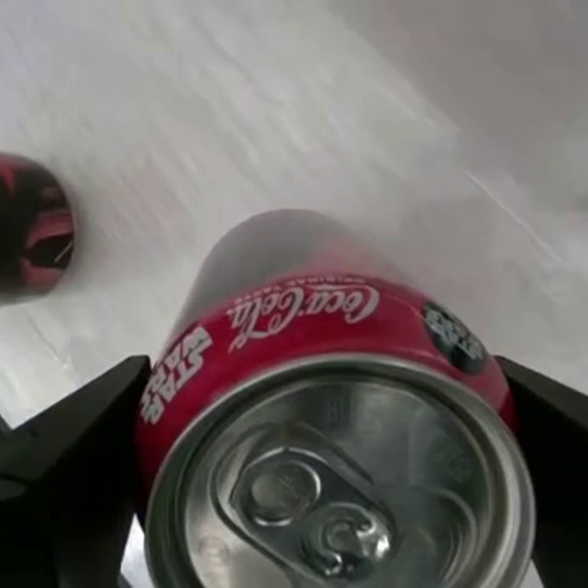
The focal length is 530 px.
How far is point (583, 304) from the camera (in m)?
0.182
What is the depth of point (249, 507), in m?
0.074
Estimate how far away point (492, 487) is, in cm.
7.3
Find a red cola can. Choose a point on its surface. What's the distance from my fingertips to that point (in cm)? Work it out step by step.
Where the fingertips would meet: at (328, 380), depth ≈ 10.9 cm
Red cola can: at (334, 472), depth ≈ 7.2 cm
Ahead = object depth - fingertip depth = 7.2 - 10.9 = -3.7 cm
Right of the fingertips ≈ -0.3 cm
Down from the fingertips ≈ 0.6 cm
Distance = √(ahead² + right² + down²) = √((-3.7)² + (-0.3)² + 0.6²) = 3.8 cm
